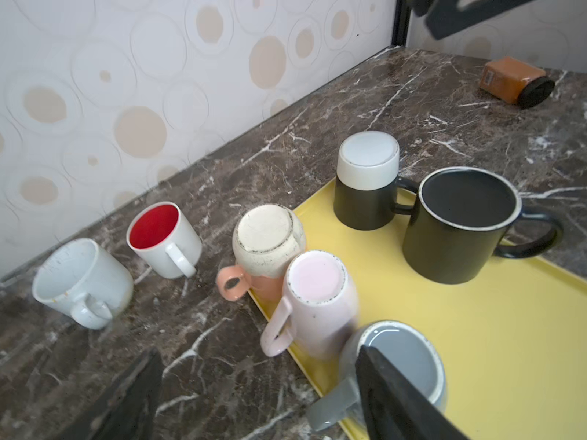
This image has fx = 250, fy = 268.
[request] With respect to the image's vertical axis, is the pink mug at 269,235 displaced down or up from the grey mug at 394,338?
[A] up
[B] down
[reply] A
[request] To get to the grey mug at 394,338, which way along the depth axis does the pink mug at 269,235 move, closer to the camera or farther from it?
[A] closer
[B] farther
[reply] A
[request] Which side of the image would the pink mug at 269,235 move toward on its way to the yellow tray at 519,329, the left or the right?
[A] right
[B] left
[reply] A
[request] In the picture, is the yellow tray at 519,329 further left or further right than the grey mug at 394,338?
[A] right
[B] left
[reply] A
